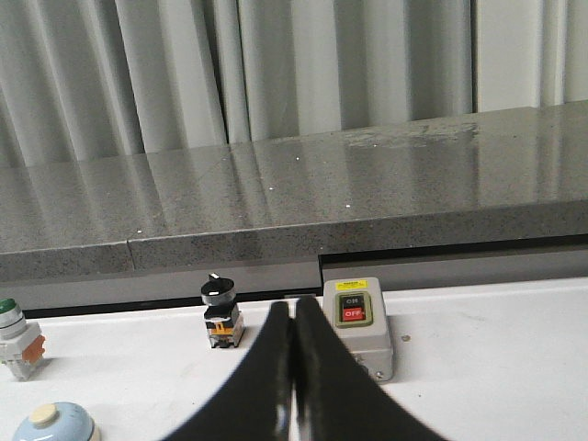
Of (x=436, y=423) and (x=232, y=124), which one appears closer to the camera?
(x=436, y=423)

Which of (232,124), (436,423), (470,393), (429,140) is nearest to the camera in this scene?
(436,423)

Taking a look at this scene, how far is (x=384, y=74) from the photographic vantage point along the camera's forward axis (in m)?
1.076

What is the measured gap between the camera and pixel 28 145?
1.195 meters

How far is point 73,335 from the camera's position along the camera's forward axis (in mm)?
536

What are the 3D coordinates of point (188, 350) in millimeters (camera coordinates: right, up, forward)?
(-107, -147, 475)

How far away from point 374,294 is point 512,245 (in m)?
0.181

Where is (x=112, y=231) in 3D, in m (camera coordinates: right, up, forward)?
(-0.228, -0.027, 0.581)

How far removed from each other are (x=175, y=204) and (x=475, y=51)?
76.0cm

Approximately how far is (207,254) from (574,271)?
41.1 cm

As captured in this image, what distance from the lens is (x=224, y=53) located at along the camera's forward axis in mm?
1057

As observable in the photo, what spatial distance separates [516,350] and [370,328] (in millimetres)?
137

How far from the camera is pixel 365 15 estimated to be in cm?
104.6

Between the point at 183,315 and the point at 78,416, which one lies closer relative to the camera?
the point at 78,416

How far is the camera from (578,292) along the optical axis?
1.560 ft

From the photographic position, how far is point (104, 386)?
17.31 inches

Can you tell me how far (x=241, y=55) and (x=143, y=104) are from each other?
27.2 cm

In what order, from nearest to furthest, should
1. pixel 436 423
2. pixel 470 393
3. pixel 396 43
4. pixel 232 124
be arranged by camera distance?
1. pixel 436 423
2. pixel 470 393
3. pixel 396 43
4. pixel 232 124

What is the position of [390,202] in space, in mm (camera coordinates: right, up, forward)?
(118, 9, 538)

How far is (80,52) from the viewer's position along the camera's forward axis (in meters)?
1.114

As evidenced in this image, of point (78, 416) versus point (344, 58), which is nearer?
point (78, 416)

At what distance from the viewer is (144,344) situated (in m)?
0.497

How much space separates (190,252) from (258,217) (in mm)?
91
